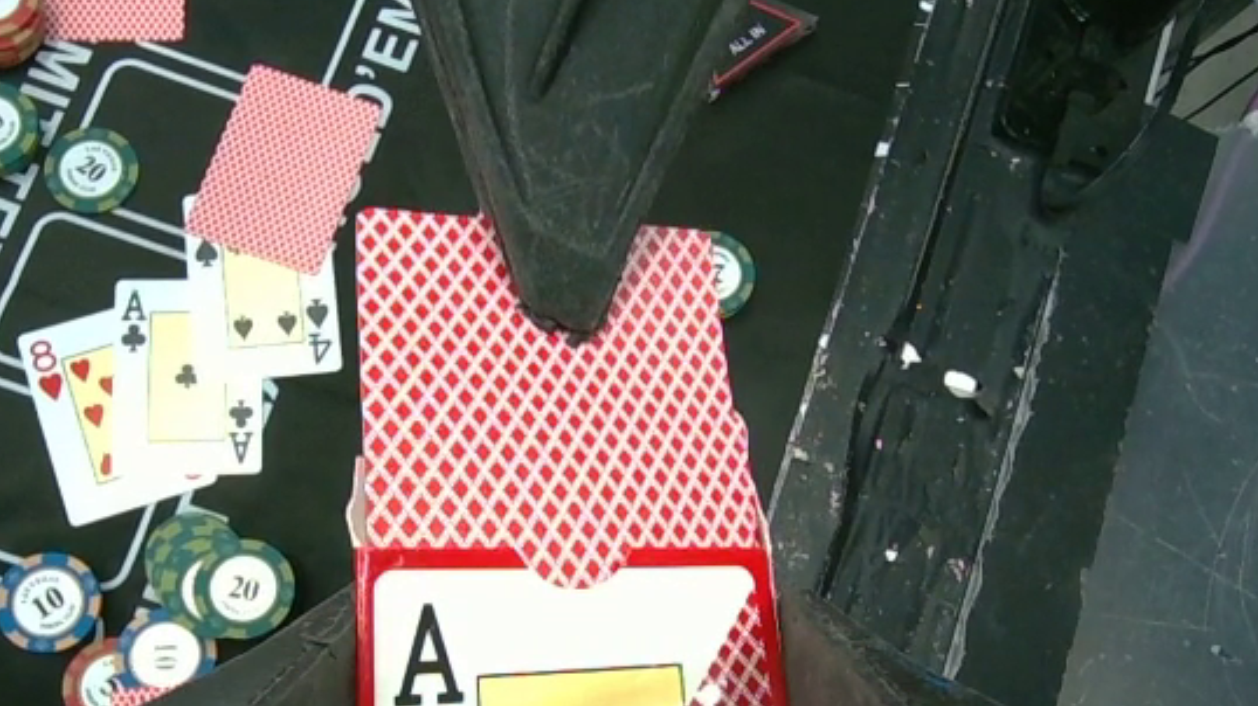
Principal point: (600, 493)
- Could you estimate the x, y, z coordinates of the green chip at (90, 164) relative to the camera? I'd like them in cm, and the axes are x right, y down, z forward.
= (-22.7, -14.6, 40.2)
